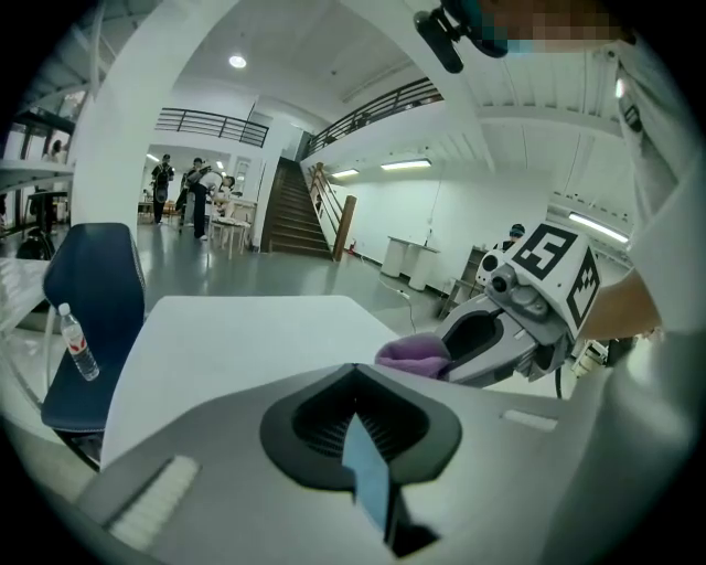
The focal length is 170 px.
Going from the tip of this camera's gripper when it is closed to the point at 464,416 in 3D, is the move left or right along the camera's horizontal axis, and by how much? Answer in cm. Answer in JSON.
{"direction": "right", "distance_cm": 3.2}

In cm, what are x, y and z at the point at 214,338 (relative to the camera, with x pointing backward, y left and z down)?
(-26.1, 27.0, 11.2)

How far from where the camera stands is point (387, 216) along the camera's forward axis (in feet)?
11.859

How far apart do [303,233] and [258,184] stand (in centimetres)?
126.4

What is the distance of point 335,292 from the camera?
1802 mm

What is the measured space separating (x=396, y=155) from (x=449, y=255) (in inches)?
98.56

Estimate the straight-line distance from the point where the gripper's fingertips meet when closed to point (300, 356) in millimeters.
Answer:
237

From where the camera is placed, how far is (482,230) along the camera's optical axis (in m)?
2.306

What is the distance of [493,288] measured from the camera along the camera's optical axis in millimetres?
141

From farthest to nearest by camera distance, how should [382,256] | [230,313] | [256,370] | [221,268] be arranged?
[382,256] → [221,268] → [230,313] → [256,370]

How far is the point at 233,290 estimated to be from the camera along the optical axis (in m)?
1.253

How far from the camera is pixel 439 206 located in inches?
110.90

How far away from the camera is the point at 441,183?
2757mm

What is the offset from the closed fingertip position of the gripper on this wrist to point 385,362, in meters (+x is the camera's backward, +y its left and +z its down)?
(-0.025, -0.021, 0.018)

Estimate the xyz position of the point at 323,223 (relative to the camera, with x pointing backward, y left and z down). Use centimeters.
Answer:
(-377.8, 68.1, -136.0)

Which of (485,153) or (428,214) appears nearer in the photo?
(485,153)

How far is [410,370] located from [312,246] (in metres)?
3.300

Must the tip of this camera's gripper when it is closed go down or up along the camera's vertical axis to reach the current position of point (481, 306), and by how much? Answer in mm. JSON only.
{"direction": "up", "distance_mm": 26}

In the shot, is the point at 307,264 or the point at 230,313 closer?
the point at 230,313

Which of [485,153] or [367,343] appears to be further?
[485,153]

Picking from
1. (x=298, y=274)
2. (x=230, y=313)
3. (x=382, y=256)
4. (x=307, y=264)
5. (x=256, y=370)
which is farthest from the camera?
(x=382, y=256)

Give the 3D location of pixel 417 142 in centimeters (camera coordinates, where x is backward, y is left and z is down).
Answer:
(-240.4, -118.2, -252.0)

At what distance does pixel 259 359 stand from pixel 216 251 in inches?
97.17

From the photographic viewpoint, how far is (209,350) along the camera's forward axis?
0.231m

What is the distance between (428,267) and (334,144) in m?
3.783

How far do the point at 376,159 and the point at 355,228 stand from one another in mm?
1839

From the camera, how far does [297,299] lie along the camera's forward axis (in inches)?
20.01
